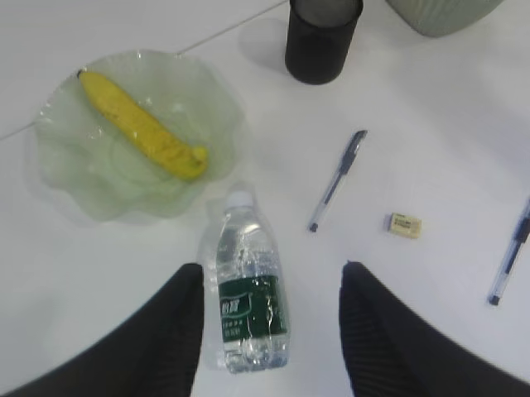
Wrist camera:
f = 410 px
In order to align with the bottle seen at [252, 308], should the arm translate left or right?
My answer: left.

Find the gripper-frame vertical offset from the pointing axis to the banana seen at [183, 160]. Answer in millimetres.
Move 58 mm down.

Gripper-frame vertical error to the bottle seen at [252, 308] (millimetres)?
Move 164 mm down.

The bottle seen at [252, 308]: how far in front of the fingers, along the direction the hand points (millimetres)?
Still 203 mm.

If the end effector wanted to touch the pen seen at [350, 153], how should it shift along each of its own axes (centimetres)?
In the end effector's own frame, reaching the pen seen at [350, 153] takes a move of 9.9 cm to the right, 6.9 cm down and 37.5 cm forward.

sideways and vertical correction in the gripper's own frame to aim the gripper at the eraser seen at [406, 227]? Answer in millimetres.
Go 153 mm to the right and 135 mm down.

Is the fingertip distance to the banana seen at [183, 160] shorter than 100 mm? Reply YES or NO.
NO

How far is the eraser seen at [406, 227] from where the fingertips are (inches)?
My estimate: 14.6 in.

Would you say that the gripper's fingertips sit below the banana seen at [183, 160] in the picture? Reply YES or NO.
YES.

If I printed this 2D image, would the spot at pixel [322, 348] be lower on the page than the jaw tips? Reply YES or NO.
YES.

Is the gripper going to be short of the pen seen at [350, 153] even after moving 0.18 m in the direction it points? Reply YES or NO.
YES

